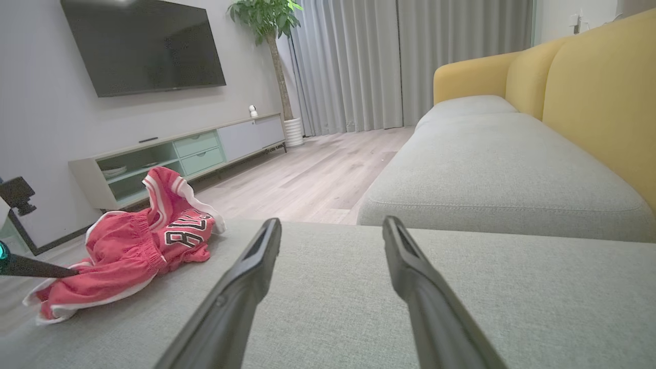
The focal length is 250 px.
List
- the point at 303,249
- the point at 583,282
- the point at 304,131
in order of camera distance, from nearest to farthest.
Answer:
the point at 583,282 → the point at 303,249 → the point at 304,131

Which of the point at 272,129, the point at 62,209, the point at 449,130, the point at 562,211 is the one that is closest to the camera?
the point at 562,211

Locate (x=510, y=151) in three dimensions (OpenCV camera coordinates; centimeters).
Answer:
(49.7, -14.5, 67.9)

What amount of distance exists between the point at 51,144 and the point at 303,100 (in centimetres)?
317.3

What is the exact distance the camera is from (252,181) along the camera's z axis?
7.534 ft

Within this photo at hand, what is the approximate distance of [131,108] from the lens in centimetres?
201.6

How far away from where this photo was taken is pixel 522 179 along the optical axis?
53.1 cm

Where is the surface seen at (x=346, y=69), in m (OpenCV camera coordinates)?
(0.264, -1.954, 3.636)

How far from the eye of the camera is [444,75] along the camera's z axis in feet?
7.964

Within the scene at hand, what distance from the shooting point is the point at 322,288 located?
29.3 cm

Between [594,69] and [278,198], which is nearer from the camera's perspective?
[594,69]

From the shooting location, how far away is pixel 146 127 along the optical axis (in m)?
2.137

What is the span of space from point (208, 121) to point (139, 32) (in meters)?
0.922

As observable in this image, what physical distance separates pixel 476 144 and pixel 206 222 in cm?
78.7

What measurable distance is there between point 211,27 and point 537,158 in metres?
3.215

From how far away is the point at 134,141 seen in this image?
205.0 cm

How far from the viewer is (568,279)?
9.71 inches

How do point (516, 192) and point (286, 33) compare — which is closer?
point (516, 192)

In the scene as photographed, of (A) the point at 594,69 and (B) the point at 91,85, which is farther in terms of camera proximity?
(B) the point at 91,85

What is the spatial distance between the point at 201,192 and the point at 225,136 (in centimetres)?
60.1

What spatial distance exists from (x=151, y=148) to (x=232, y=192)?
27.31 inches

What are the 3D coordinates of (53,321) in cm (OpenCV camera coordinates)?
(-38.2, 16.1, 32.8)

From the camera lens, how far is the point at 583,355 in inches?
6.92
